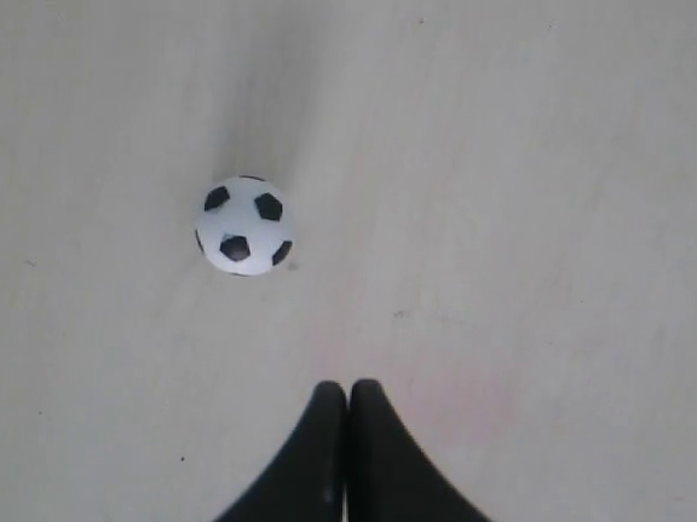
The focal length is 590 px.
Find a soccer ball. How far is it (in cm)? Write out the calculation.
Position in the image: (243, 230)
Edge pixels: (230, 179), (254, 274)
Apparent size = √((254 - 230)² + (274 - 179)²) = 98 px
True size ≈ 3.3 cm
Depth = focal length × true size / apparent size = 590 × 3.3 / 98 = 19.9 cm
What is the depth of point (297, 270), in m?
0.237
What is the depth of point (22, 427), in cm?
21.7
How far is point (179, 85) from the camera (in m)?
0.216
